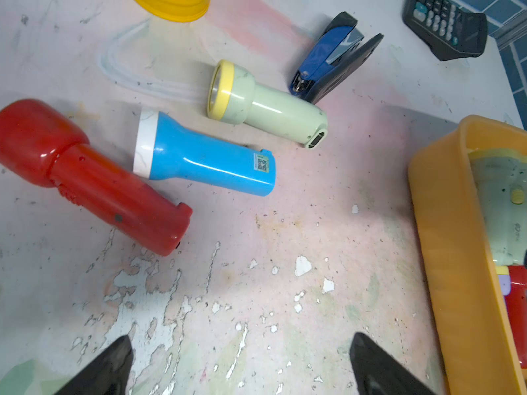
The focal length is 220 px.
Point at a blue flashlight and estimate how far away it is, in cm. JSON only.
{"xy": [174, 152], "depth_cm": 15.9}
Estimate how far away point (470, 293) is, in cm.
22.5
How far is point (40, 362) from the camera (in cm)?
14.2
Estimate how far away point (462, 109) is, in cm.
40.1
